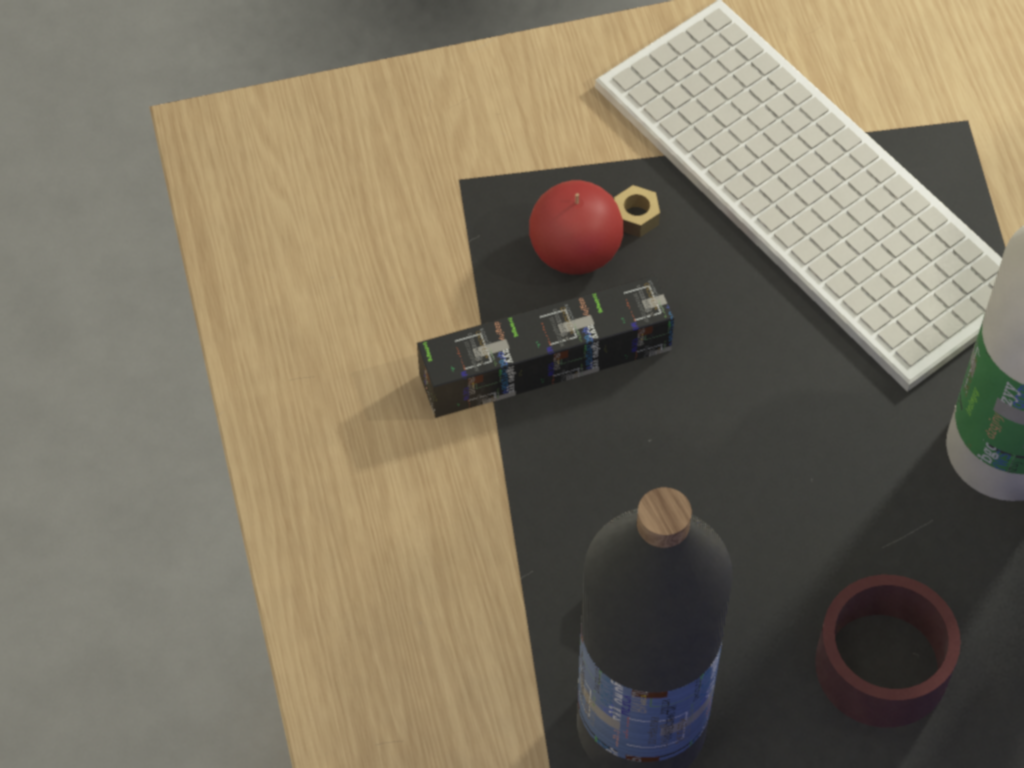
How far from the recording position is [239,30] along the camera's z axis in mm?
2742

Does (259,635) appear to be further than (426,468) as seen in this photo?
Yes

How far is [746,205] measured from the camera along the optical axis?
1782mm

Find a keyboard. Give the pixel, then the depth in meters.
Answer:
(810, 190), 1.789 meters

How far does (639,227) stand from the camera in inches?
69.96

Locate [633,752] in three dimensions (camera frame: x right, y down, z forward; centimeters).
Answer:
(7.9, 23.9, 152.0)

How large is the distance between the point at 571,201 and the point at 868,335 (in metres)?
0.240

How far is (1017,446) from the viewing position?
5.268ft

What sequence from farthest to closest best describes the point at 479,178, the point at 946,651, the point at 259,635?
the point at 259,635, the point at 479,178, the point at 946,651

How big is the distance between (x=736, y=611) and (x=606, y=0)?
1286 mm

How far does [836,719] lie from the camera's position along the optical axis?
1.588m

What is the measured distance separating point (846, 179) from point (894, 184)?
0.037 metres

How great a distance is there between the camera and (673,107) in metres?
1.832

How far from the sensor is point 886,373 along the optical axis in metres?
1.726

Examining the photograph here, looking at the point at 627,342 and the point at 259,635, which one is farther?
the point at 259,635

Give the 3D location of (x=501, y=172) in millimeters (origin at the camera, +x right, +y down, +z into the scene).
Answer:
(-8, -164, 1820)

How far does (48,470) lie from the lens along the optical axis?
2.448m

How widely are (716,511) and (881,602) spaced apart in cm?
13.7
